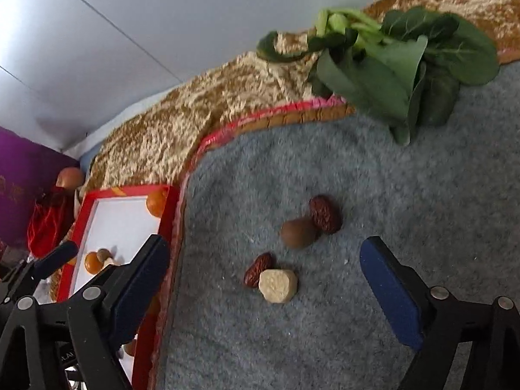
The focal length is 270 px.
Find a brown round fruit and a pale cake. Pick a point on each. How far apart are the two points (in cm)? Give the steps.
Brown round fruit: at (298, 232), depth ≈ 18.1 cm
Pale cake: at (277, 286), depth ≈ 17.7 cm
Difference in the image plane ≈ 4.3 cm
Depth difference = 18.1 - 17.7 = 0.4 cm
Distance = √(difference in the image plane² + depth difference²) = √(4.3² + 0.4²) = 4.3 cm
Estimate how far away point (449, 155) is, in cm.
14.3
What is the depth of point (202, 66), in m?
0.382
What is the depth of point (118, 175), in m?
0.401
